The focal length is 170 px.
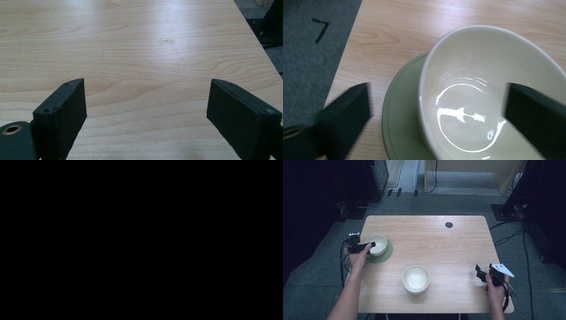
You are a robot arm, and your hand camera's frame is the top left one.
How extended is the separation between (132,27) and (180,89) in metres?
0.115

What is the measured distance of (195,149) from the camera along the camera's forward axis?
0.405 ft

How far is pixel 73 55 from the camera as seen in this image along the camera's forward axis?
19.9 cm

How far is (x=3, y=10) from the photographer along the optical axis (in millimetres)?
297

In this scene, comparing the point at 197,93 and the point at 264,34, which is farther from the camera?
the point at 264,34

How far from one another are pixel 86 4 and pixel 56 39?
96 millimetres

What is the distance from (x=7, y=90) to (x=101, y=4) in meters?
0.187

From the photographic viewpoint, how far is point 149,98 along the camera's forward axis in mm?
154

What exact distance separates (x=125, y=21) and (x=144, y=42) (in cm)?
5.6

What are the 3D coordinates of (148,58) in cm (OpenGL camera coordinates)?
(0.7, 2.3, -18.7)

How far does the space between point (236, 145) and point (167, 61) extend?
11.5cm

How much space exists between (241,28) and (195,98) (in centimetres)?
12.4

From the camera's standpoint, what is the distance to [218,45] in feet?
0.641

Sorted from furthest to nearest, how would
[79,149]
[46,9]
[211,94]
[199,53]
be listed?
[46,9], [199,53], [79,149], [211,94]

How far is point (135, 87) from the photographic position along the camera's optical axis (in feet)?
0.533

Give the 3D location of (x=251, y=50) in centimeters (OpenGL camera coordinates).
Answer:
(11.5, 3.1, -18.6)

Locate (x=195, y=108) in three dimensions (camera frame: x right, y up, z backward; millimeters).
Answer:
(44, -23, -145)

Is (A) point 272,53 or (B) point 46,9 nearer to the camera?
(B) point 46,9

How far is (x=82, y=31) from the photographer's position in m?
0.231

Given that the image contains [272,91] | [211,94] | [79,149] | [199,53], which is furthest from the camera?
[199,53]

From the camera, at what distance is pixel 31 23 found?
0.842 feet

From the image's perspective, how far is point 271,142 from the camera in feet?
0.222
